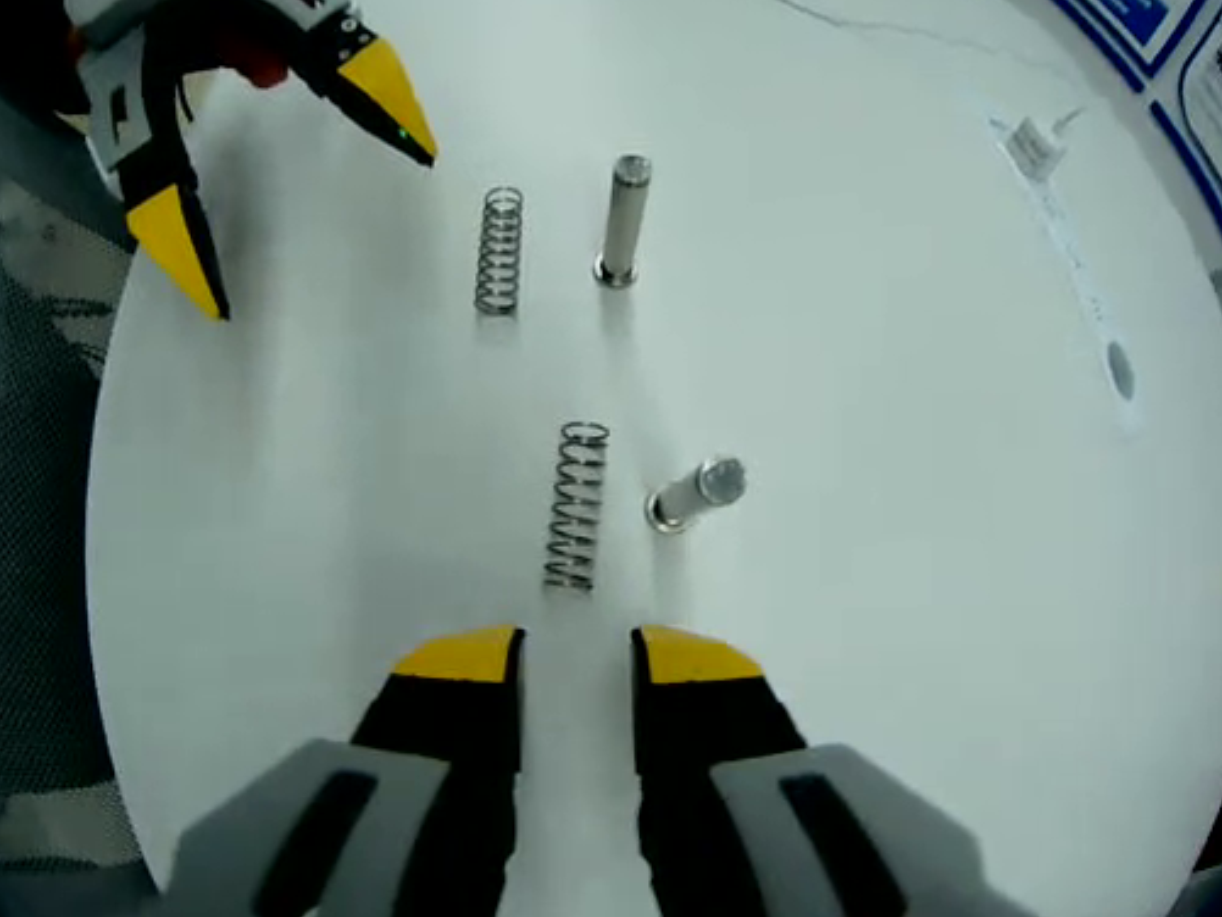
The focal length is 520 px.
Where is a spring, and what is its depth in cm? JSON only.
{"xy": [584, 442], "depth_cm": 17.1}
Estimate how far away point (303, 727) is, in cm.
13.1
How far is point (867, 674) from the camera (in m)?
0.144
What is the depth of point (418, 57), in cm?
24.5
